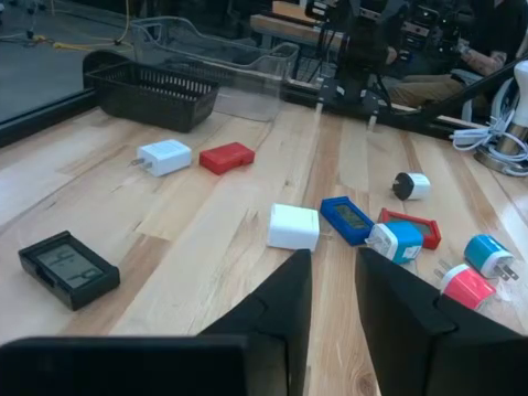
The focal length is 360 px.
- To nest the grey digit display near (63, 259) onto the white block near (293, 231), which horizontal direction must the grey digit display move as the camera sees it: left or right?
= right
- Counting pixel columns from the left edge, does the grey digit display come after the middle column?
= no
